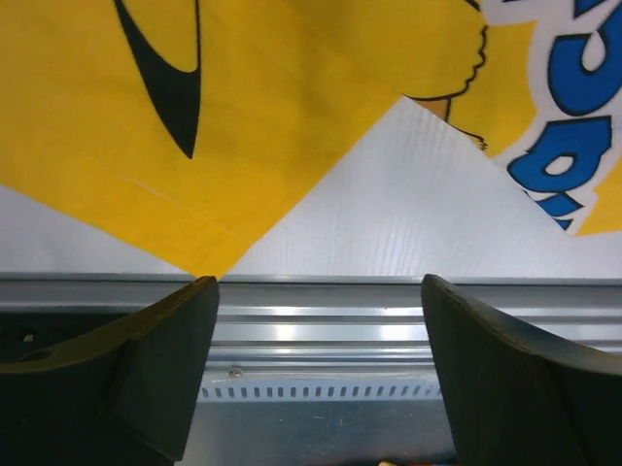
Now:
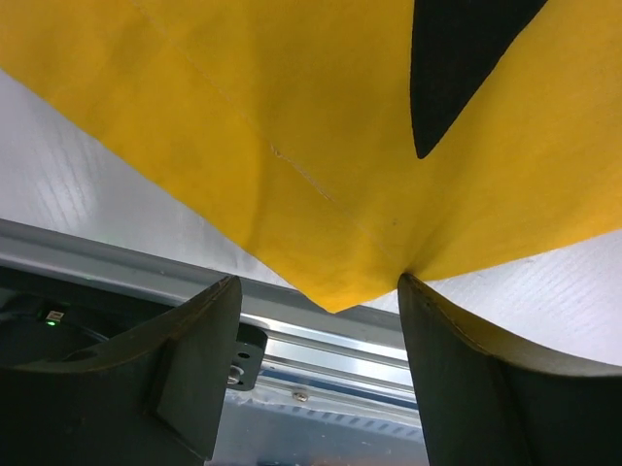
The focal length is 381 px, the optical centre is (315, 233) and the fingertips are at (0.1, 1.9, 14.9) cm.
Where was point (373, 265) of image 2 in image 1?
[217, 237]
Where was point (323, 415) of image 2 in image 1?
[260, 388]
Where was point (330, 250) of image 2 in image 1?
[185, 233]
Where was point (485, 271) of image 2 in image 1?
[282, 221]
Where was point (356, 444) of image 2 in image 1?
[309, 420]
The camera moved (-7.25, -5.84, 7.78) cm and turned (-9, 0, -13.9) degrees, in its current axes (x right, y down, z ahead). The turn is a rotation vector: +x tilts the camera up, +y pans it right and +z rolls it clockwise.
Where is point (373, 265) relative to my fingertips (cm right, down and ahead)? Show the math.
Same point in image 1: (217, 237)
Lens distortion: small
Without the rotation = (217, 237) rotated by (9, 0, 13.9) degrees = (225, 153)
Parallax in x = 225 - 373 = -148 px
Pixels from centre = 225 - 315 = -90 px
Depth = (focal length * move right - pixels from centre * move ahead) / parallax = (381 * (-7.25) - (-90) * 7.78) / (-148) = (-2762.25 - (-700.2)) / (-148) = -2062.05 / (-148) = 13.9 cm
Right of the camera = (x - centre x) * depth / focal length = (373 - 315) * 13.9 / 381 = 2.1 cm
Down from the camera = (y - centre y) * depth / focal length = (265 - 233) * 13.9 / 381 = 1.2 cm
Offset = (right, down, depth) - fingertips = (2.1, 1.2, 13.9) - (0.1, 1.9, 14.9) = (2.0, -0.7, -1.0) cm
Between the fingers? maybe
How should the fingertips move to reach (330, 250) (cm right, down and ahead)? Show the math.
Same point in image 1: (185, 233)
Lens distortion: small
Without the rotation = (185, 233) rotated by (9, 0, 13.9) degrees = (194, 141)
Parallax in x = 194 - 330 = -136 px
Pixels from centre = 194 - 315 = -121 px
Depth = (focal length * move right - pixels from centre * move ahead) / parallax = (381 * (-7.25) - (-121) * 7.78) / (-136) = (-2762.25 - (-941.38)) / (-136) = -1820.87 / (-136) = 13.4 cm
Right of the camera = (x - centre x) * depth / focal length = (330 - 315) * 13.4 / 381 = 0.5 cm
Down from the camera = (y - centre y) * depth / focal length = (250 - 233) * 13.4 / 381 = 0.6 cm
Offset = (right, down, depth) - fingertips = (0.5, 0.6, 13.4) - (0.1, 1.9, 14.9) = (0.4, -1.3, -1.5) cm
Between the fingers? no
